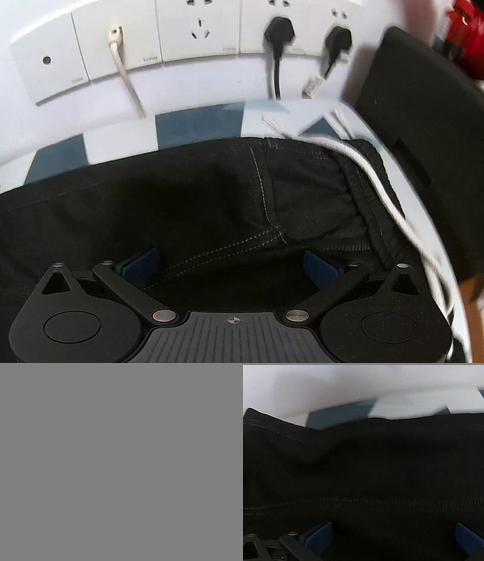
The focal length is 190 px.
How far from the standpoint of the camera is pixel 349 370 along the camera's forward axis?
0.786 feet

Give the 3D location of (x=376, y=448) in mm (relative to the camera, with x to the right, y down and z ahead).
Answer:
(13, -14, 186)

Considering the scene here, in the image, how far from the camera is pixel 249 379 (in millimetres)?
238

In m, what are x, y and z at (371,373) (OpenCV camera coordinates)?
(0.007, -0.121, 0.241)

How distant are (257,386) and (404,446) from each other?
0.239m

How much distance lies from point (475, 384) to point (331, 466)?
0.231 meters

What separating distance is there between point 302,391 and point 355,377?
0.079 metres

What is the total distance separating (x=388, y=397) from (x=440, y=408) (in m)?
0.077

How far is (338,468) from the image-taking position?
0.186 metres

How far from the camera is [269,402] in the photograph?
0.898ft

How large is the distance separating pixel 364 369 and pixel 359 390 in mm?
33

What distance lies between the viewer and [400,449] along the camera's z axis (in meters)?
0.181

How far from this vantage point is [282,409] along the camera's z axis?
0.286 metres

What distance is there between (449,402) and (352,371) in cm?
13.7

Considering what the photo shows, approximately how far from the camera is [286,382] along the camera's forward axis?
0.250m

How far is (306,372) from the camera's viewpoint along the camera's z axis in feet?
0.785

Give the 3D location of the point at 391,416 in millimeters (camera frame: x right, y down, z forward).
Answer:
(34, -58, 238)

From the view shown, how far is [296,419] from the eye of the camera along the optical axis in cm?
28.8
